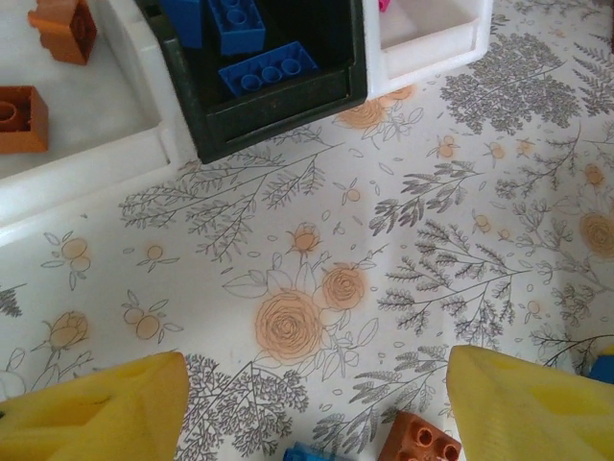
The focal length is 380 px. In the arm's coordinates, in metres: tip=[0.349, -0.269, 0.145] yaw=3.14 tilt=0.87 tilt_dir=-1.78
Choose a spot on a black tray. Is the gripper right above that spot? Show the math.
Black tray: pixel (279, 109)
Going straight down, the gripper lands at: (265, 379)
Error right in the image ≈ 0.000 m
Error up in the image ≈ 0.149 m
Image right, in the arm's axes = (cos(yaw), sin(yaw)) = (cos(3.14), sin(3.14)) = (-1.000, 0.002)
Image up, in the arm's axes = (-sin(yaw), cos(yaw)) = (-0.002, -1.000)
Move = error right × image right + error up × image up = 0.000 × (-1.000, 0.002) + 0.149 × (-0.002, -1.000) = (0.000, -0.149) m
New position = tip + move = (0.349, -0.269) + (0.000, -0.149) = (0.349, -0.418) m
Distance to move = √(0.000² + (-0.149)²) = 0.149 m
Lined up (within 0.02 m)? 0.149 ≥ 0.02, so no
